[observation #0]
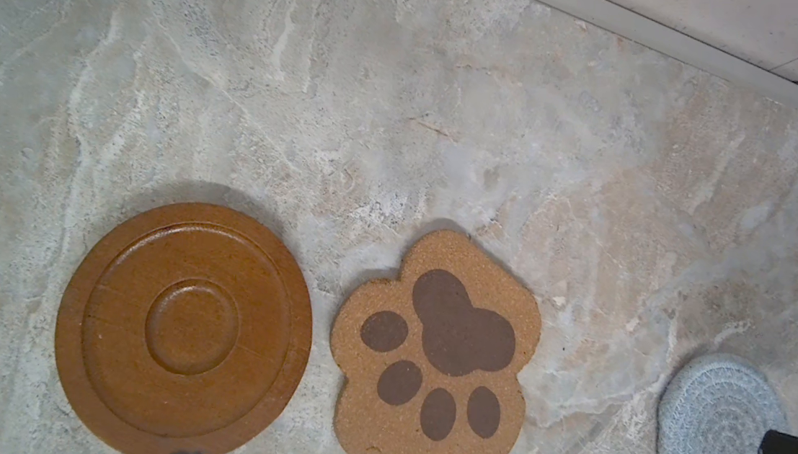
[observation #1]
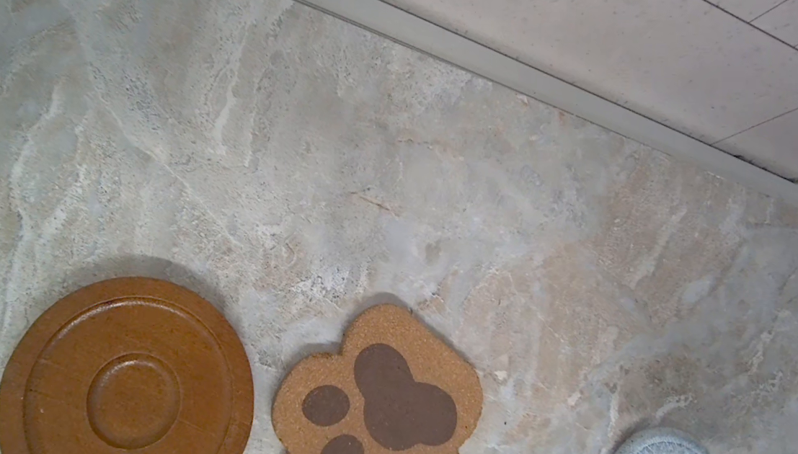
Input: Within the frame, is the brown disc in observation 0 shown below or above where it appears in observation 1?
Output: above
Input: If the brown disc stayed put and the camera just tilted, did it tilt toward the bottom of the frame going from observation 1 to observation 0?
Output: yes
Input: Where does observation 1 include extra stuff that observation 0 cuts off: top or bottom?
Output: top
